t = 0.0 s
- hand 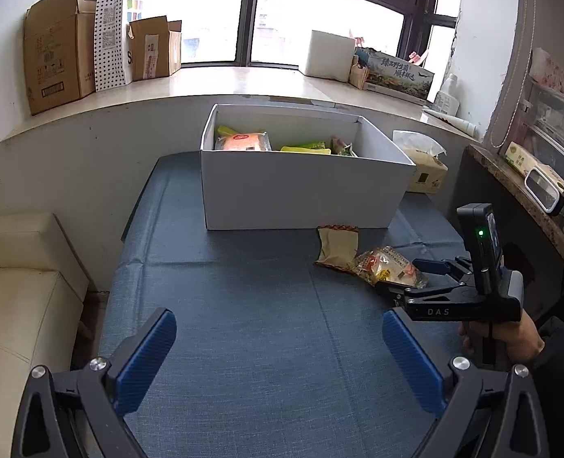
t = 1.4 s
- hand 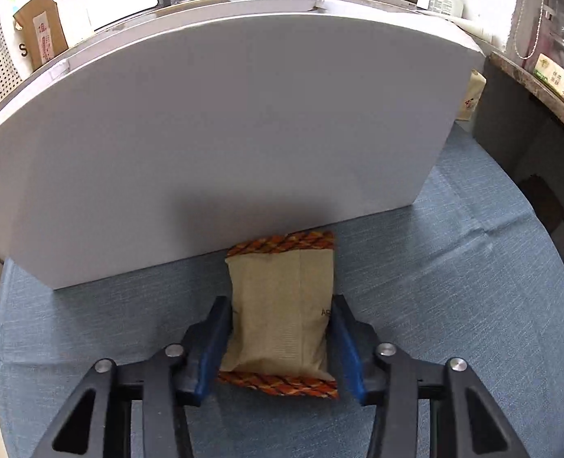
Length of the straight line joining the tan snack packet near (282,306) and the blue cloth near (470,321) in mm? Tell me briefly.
Best guess: 118 mm.
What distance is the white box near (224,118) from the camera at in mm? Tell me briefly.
The white box near (224,118) sits about 79 mm away.
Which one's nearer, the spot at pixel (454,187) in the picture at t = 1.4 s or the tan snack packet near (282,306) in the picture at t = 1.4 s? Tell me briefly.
Should be the tan snack packet near (282,306) in the picture at t = 1.4 s.
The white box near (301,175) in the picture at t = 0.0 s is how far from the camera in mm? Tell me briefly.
296 mm or so.
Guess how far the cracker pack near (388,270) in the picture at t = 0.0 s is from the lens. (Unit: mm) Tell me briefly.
That's 290 mm.
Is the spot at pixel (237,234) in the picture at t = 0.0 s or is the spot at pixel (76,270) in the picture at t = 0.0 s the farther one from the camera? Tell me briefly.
The spot at pixel (76,270) in the picture at t = 0.0 s is farther.
